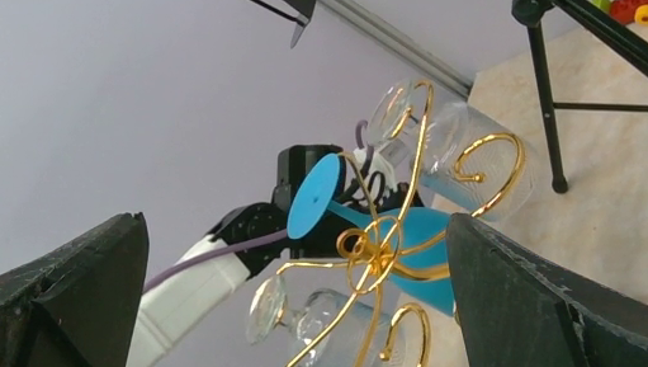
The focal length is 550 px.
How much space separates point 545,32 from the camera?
883 millimetres

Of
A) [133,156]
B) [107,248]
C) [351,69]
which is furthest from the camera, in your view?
[351,69]

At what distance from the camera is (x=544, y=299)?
92mm

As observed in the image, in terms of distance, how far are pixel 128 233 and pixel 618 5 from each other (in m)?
0.80

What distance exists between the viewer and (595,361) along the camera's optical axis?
3.01 inches

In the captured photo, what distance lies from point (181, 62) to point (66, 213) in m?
0.29

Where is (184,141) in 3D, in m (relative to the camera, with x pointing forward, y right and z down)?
(0.866, -0.223, -0.067)

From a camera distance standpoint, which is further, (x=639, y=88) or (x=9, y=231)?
(x=9, y=231)

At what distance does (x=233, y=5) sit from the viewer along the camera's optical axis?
0.93 metres

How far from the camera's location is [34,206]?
2.514ft

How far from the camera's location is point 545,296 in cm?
9.2

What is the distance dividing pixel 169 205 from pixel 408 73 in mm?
525

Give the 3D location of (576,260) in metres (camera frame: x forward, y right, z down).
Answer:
(0.641, 0.288, 0.088)

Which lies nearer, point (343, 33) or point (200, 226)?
point (200, 226)

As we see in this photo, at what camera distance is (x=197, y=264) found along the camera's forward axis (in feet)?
1.71

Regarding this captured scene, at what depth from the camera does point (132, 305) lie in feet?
0.45

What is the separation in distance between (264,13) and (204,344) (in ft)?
1.84

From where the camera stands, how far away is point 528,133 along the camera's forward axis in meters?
0.83

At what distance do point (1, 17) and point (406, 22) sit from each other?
66.8 centimetres

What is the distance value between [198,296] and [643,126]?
53.8 cm

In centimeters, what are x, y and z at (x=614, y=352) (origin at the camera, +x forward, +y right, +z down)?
(7.2, 3.7, 2.1)

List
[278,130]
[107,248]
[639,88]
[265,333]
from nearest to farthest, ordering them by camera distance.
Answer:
[107,248] → [265,333] → [639,88] → [278,130]

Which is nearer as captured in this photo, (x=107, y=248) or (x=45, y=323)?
(x=45, y=323)
